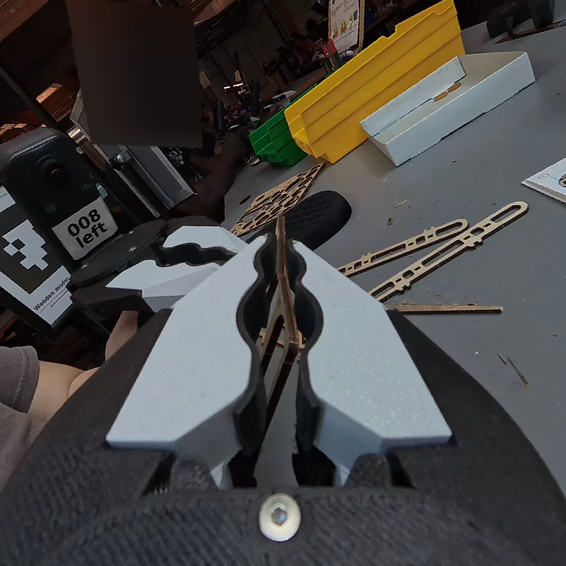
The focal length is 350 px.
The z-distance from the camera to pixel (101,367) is 80 mm.
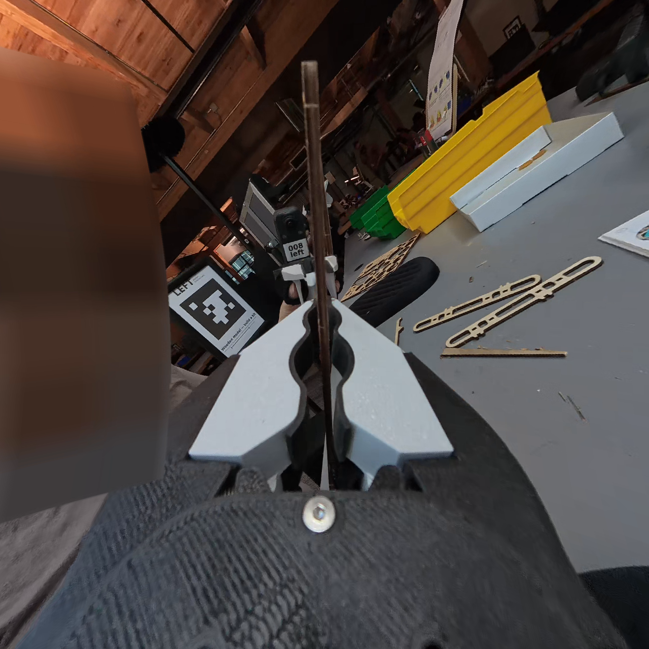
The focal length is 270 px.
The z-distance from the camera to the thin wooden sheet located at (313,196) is 90 mm.
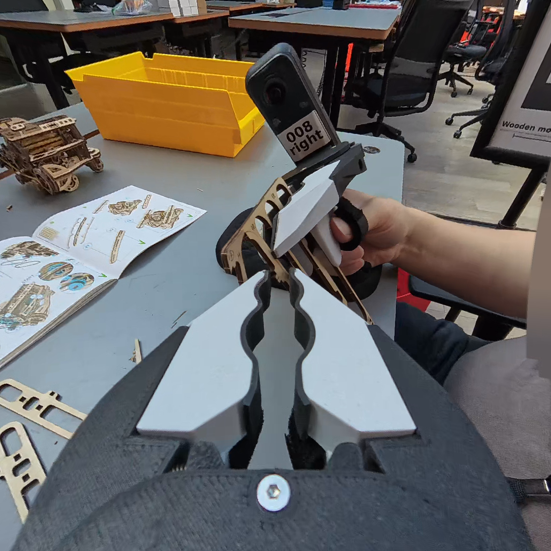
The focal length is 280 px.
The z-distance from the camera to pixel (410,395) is 68 mm.
